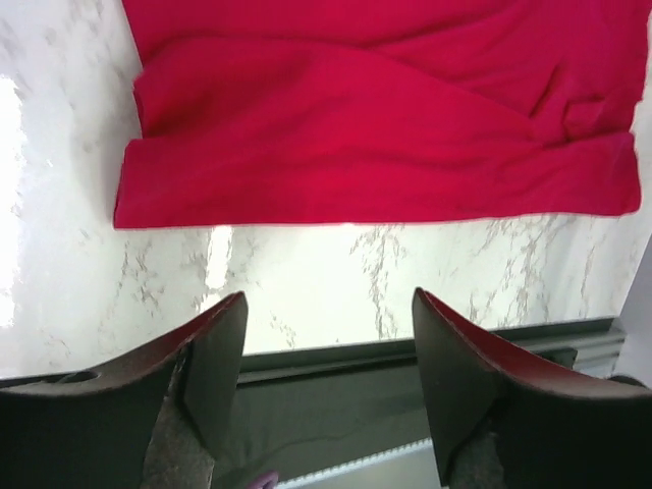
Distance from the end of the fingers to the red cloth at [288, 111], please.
0.19 metres in a straight line.

